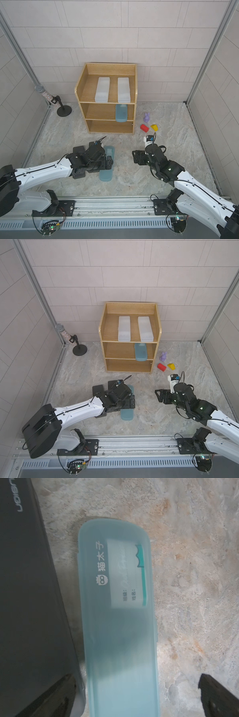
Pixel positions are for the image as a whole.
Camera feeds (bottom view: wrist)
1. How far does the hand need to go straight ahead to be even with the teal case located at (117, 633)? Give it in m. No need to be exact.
The teal case located at (117, 633): 0.04 m.
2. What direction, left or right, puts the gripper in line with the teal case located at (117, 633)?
Looks like left.
